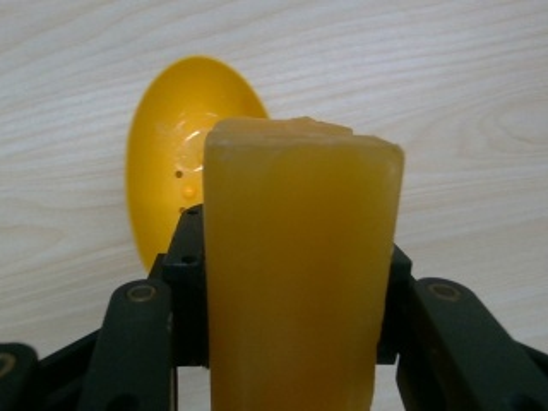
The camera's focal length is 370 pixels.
What's the spatial distance between the surface at x=298, y=33 and the surface at x=321, y=293, in m?
Answer: The surface at x=298, y=33 and the surface at x=321, y=293 sit about 0.202 metres from each other.
0.04 metres: is the surface at x=327, y=290 farther than that from the camera? (Y/N)
Answer: Y
Is the surface at x=33, y=274 more remote from the camera than the orange block near x=300, y=257? (Y/N)
Answer: Y
